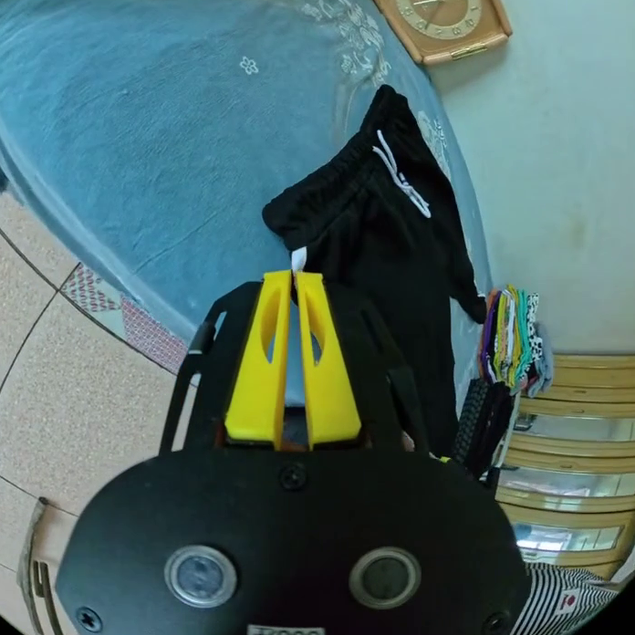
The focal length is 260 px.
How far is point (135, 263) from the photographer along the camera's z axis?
5.42 inches

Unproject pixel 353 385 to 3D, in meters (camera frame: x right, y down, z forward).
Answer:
(0.011, 0.020, 0.076)

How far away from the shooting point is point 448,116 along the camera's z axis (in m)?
0.643

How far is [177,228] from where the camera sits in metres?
0.147

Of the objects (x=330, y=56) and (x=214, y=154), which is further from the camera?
(x=330, y=56)

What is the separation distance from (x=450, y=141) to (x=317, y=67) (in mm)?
623

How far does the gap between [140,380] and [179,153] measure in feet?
2.041

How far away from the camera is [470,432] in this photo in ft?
2.605

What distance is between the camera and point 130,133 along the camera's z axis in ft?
0.351

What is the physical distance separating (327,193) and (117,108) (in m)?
0.196

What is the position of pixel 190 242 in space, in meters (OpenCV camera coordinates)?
(-0.086, -0.050, 0.155)

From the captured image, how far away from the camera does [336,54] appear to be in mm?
244

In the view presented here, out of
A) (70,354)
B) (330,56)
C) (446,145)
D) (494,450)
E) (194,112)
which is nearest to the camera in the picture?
(194,112)

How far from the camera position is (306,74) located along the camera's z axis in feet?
0.687

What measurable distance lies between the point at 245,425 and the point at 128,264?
0.140m

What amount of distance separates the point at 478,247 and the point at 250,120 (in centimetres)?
98.0

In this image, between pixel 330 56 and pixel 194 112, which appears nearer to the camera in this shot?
pixel 194 112

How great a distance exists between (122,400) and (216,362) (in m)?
0.675

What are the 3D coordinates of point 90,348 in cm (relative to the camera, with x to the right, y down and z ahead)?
(-53.6, 9.3, 46.4)

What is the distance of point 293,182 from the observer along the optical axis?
0.717 ft

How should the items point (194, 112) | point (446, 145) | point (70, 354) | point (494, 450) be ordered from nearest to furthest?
1. point (194, 112)
2. point (70, 354)
3. point (446, 145)
4. point (494, 450)

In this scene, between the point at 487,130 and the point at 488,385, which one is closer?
the point at 487,130

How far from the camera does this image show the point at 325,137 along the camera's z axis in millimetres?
239
